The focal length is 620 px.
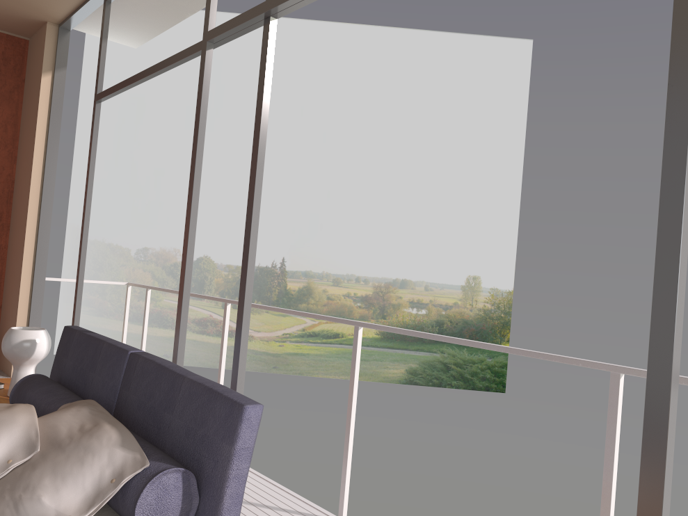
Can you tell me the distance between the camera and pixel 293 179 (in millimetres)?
21966

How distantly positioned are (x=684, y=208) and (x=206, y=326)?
21.4 m

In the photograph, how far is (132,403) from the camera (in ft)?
7.11

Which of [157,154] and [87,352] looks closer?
[87,352]

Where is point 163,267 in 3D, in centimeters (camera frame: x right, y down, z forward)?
(-638, 33, 2183)

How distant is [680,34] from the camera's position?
128cm

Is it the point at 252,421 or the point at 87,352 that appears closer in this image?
the point at 252,421

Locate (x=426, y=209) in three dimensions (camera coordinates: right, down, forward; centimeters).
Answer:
(295, -172, 2199)

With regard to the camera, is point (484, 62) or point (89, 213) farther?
point (484, 62)

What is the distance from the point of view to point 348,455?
3.09 metres

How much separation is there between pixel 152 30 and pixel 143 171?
17.9 m

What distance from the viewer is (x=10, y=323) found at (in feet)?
16.7

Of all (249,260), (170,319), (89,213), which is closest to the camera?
(249,260)

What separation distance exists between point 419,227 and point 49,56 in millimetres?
17709

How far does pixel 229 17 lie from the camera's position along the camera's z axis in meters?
22.1

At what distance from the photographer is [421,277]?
71.9 ft

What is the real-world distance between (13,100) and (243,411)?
488 centimetres

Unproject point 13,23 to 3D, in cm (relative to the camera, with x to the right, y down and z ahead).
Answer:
(-274, -195, 510)

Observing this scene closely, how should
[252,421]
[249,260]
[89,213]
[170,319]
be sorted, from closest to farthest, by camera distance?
[252,421]
[249,260]
[89,213]
[170,319]

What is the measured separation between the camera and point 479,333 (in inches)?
861

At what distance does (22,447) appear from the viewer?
1.81 meters

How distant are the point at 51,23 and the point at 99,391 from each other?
3838 millimetres

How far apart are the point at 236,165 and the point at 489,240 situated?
30.8ft
